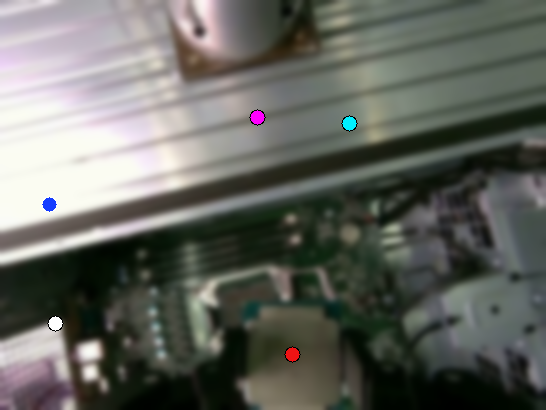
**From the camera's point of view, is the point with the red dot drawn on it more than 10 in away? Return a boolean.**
False

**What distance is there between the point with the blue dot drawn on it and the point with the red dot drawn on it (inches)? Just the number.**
13.7

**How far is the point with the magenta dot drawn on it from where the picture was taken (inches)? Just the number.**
14.8

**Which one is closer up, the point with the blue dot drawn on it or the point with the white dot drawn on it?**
point with the white dot drawn on it

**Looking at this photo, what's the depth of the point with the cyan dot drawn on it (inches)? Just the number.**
14.6

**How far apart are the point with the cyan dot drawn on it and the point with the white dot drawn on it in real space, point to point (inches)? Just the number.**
13.6

